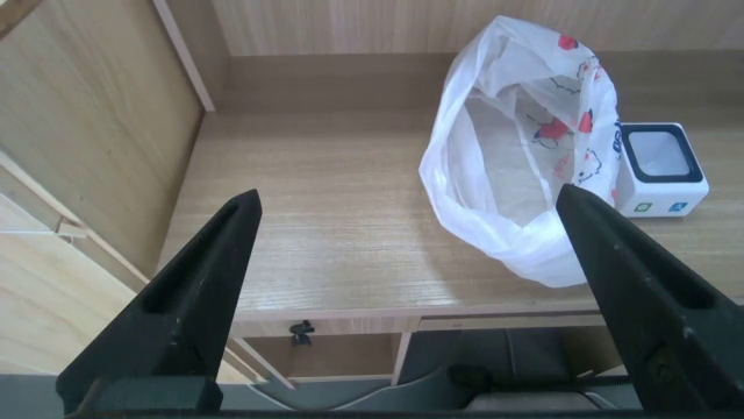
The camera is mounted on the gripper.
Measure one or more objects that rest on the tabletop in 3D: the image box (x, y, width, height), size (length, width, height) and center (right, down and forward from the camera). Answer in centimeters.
1. white plastic bag: [420, 16, 201, 271], [33.1, 20.7, 13.6], [17.9, -7.5, 47.5] cm

